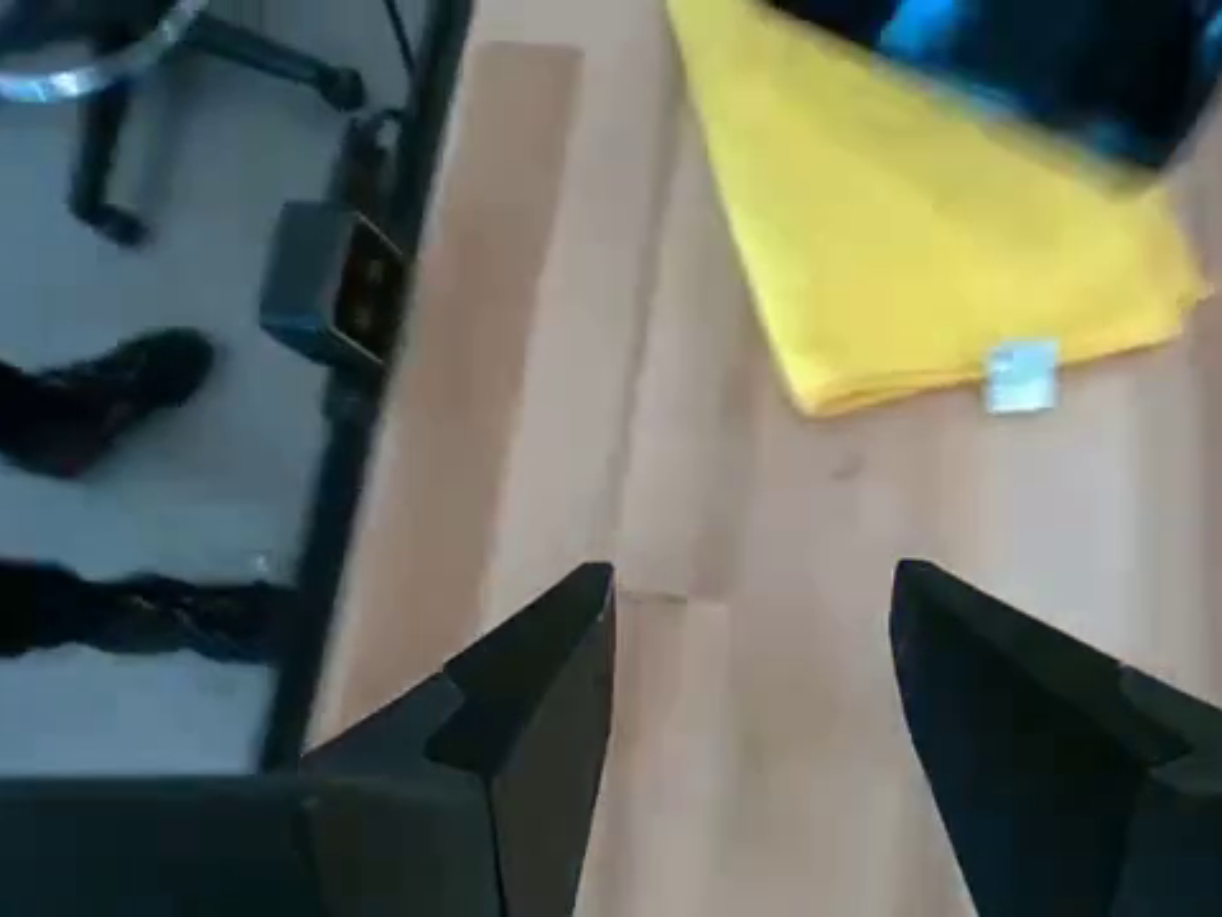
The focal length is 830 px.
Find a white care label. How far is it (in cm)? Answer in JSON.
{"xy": [1024, 357], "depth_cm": 29.4}
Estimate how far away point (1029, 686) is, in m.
0.072
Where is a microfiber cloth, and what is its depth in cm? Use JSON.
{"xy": [945, 240], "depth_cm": 30.4}
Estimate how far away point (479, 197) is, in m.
0.334
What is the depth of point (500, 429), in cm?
31.3
